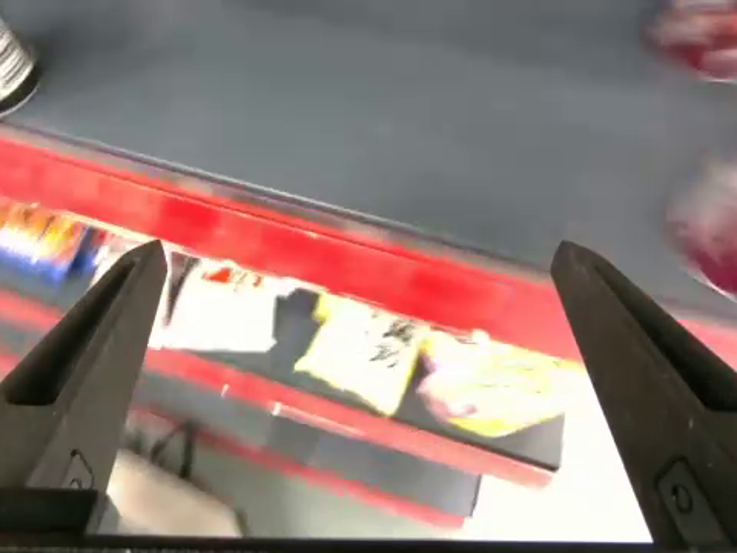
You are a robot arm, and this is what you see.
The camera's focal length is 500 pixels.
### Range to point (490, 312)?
Roughly 10.7 in.

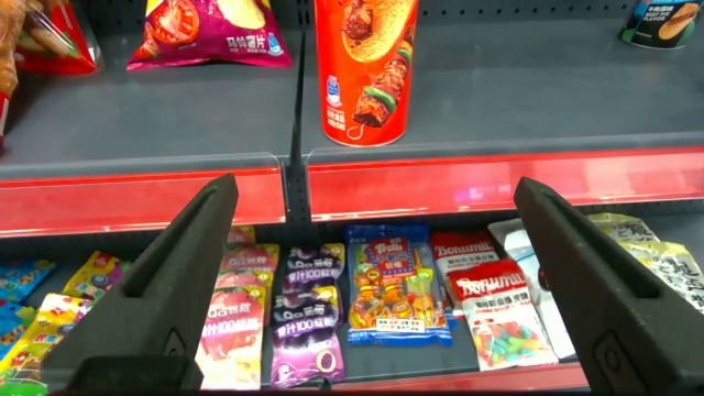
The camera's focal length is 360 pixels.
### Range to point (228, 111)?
Roughly 12.1 in.

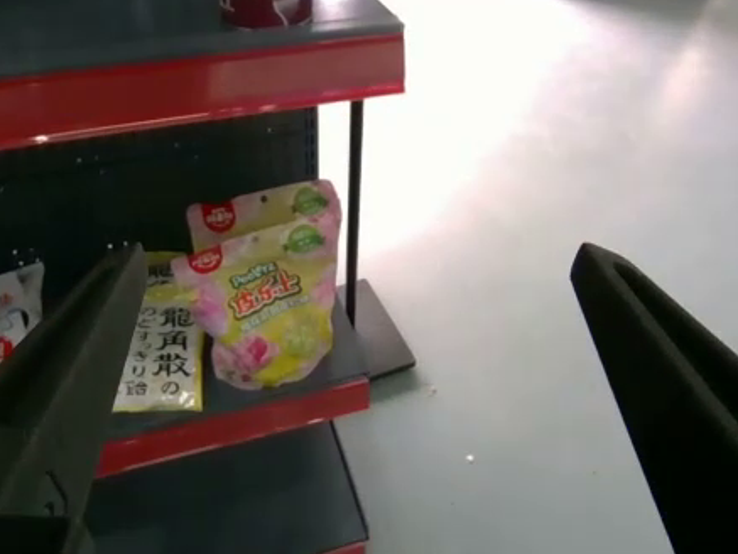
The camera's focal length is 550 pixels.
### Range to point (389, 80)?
Roughly 16.1 in.

